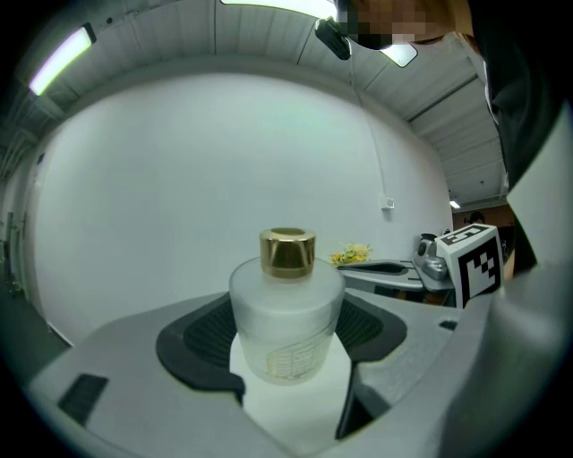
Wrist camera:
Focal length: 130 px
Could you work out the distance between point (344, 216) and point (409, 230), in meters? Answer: 0.65 meters
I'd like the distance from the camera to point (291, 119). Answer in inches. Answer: 25 inches
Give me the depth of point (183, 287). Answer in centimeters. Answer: 45 centimeters
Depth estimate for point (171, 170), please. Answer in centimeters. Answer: 47 centimeters
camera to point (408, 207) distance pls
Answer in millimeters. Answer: 831 millimeters
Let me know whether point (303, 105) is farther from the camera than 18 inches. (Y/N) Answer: Y
